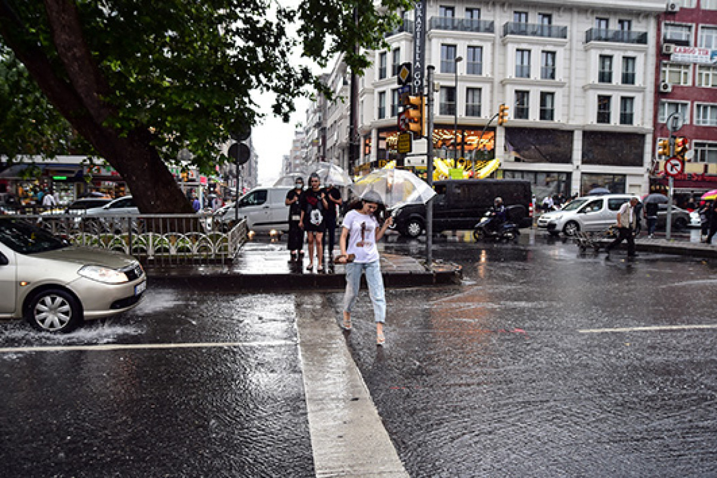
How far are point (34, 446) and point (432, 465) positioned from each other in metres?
2.48

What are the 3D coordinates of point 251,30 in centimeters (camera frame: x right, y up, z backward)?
(-249, 486, -1236)

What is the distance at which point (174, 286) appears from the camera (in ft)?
29.9

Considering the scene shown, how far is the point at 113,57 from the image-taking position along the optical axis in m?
10.4

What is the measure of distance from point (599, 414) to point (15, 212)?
1868cm

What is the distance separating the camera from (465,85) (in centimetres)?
3756

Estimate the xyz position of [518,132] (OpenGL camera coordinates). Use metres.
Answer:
(11.56, 7.72, -38.31)

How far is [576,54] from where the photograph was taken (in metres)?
38.8

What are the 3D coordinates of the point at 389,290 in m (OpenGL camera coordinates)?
(0.53, -0.89, -9.20)

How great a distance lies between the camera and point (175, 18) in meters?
10.6

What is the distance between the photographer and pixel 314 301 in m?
8.16

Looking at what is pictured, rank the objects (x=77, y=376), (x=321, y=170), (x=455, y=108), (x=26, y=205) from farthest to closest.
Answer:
1. (x=455, y=108)
2. (x=26, y=205)
3. (x=321, y=170)
4. (x=77, y=376)

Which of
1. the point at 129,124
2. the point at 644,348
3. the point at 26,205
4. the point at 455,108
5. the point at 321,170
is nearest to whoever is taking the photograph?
the point at 644,348

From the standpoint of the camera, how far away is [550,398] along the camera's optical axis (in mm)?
4199

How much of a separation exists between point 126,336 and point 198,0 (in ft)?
30.5

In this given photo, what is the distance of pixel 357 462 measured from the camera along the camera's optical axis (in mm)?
3176

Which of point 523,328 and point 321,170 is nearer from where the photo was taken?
point 523,328

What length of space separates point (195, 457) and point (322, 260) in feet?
22.5

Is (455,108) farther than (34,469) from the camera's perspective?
Yes

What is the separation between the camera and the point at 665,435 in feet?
11.6

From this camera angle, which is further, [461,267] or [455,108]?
[455,108]

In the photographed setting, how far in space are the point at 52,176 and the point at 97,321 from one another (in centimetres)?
2999

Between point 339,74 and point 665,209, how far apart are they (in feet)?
144
